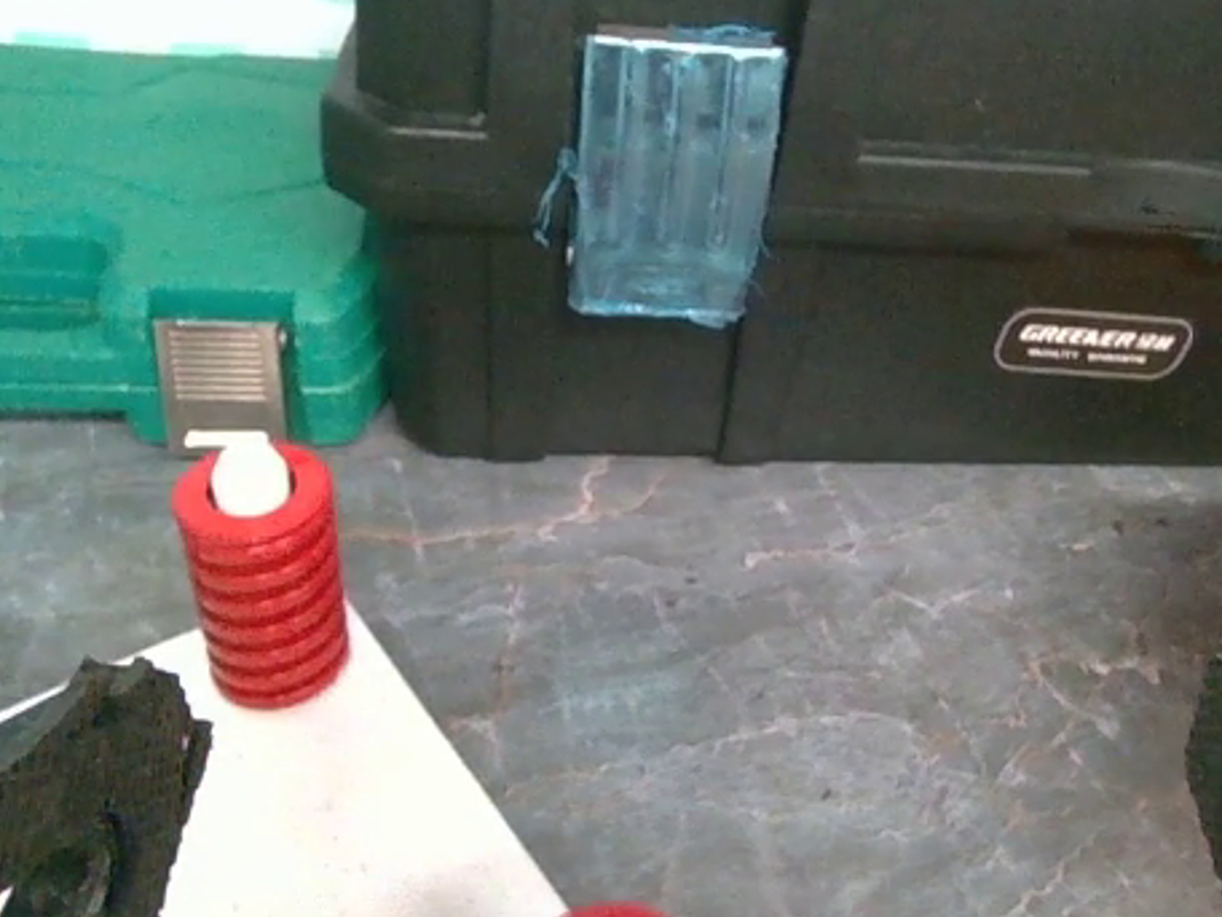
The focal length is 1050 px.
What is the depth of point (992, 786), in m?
0.246
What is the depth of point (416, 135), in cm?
25.4
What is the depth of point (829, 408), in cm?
33.0
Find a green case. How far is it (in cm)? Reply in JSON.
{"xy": [33, 205], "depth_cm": 31.0}
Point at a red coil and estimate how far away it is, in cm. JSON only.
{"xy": [266, 572], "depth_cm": 21.0}
